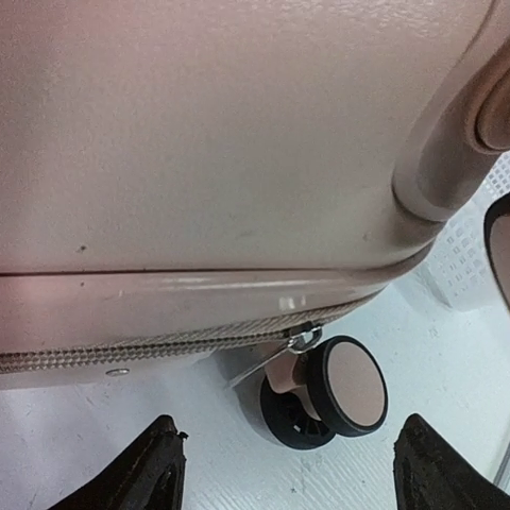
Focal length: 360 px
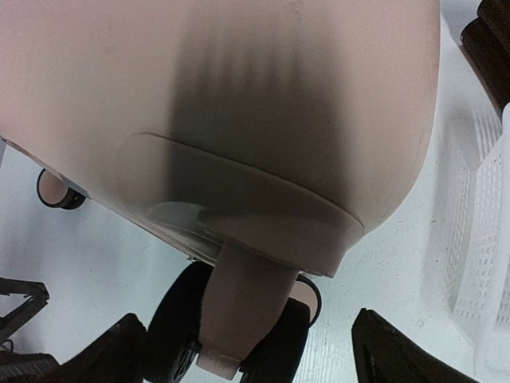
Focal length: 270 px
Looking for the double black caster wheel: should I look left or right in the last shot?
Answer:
left
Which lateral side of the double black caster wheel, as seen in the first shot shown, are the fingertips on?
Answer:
left
